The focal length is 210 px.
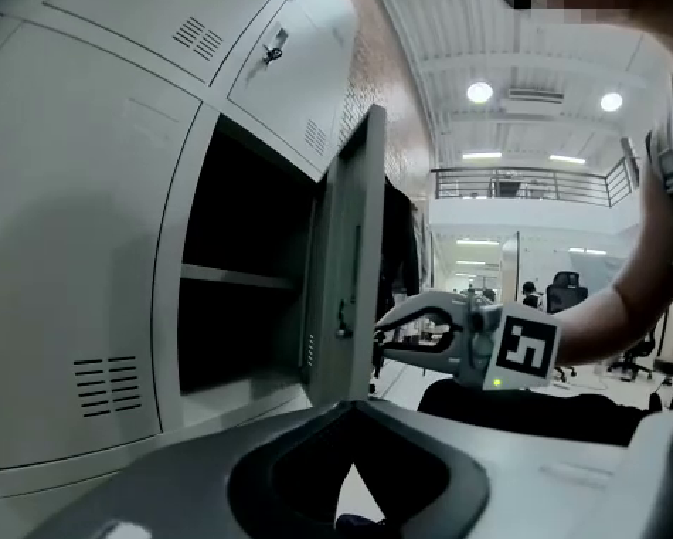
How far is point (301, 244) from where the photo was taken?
0.471m

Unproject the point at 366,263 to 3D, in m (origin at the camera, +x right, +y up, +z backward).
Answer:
(0.029, 0.007, -0.210)

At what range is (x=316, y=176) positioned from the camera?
44.0 cm

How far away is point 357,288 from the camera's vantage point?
0.210 meters

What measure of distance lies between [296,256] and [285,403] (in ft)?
1.015

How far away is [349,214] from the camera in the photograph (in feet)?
0.824

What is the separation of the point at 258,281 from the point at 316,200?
0.675ft

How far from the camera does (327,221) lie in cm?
30.5

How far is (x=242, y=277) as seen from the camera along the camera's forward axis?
0.337 meters

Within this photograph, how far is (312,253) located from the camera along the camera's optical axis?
16.22 inches

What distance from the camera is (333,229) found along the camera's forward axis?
291 mm

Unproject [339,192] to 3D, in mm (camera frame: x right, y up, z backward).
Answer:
(3, 107, -295)

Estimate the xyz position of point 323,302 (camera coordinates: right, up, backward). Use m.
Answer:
(-0.018, -0.045, -0.289)

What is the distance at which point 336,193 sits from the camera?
0.997ft

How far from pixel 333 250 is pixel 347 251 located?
0.041m
